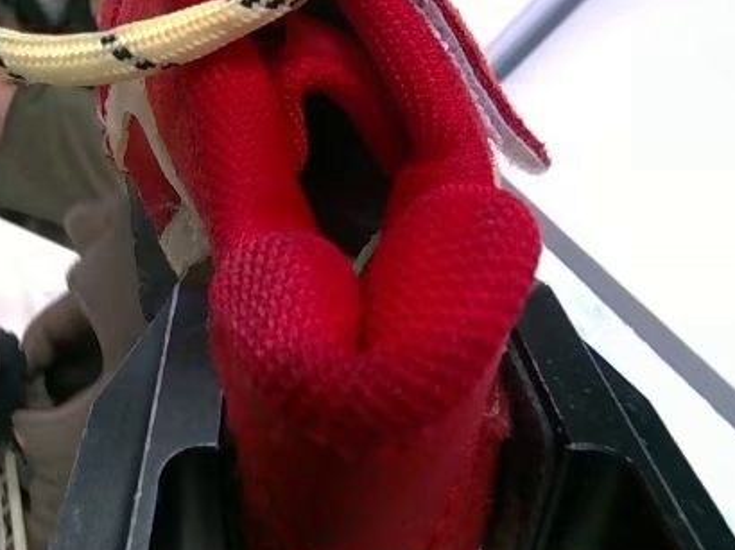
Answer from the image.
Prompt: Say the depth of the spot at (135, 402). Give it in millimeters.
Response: 67 mm

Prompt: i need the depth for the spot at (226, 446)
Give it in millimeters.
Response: 63 mm

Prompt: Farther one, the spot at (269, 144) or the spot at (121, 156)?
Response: the spot at (121, 156)

